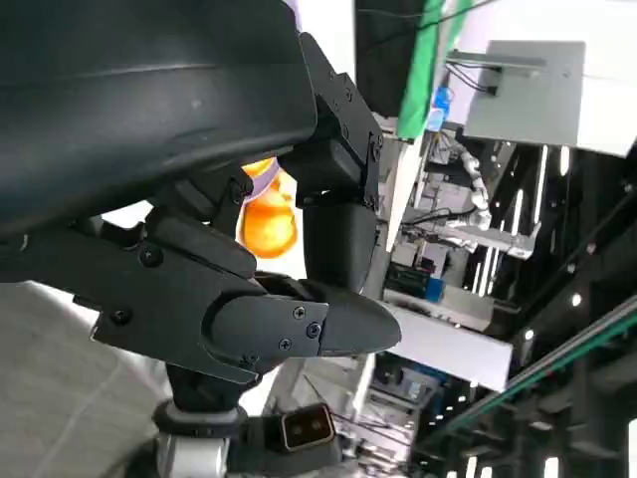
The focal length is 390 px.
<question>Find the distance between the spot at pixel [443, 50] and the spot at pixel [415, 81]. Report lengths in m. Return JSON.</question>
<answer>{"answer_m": 0.155}</answer>
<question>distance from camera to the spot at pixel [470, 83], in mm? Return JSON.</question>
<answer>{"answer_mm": 1307}</answer>
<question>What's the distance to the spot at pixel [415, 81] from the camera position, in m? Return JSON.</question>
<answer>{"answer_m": 0.858}</answer>
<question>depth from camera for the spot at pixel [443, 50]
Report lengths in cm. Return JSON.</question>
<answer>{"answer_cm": 93.3}</answer>
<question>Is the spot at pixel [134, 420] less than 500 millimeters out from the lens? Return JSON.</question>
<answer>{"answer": false}</answer>
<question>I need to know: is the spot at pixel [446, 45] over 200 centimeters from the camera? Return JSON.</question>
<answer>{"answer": false}</answer>
